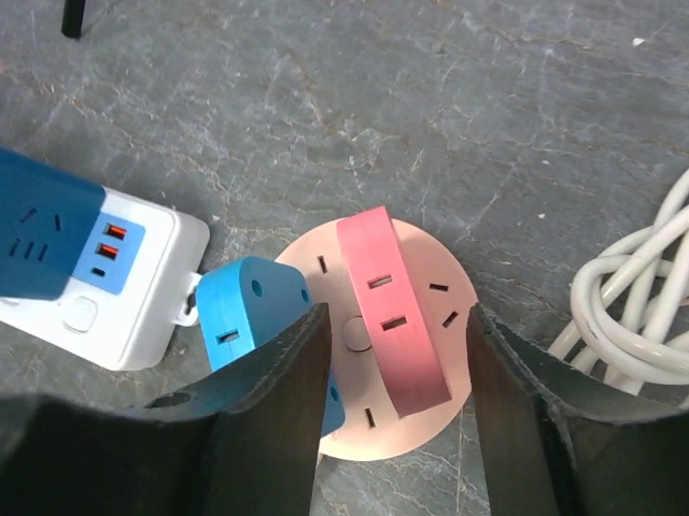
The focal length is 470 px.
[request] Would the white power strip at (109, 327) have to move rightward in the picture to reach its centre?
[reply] Yes
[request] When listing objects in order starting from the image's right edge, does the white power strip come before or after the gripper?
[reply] After
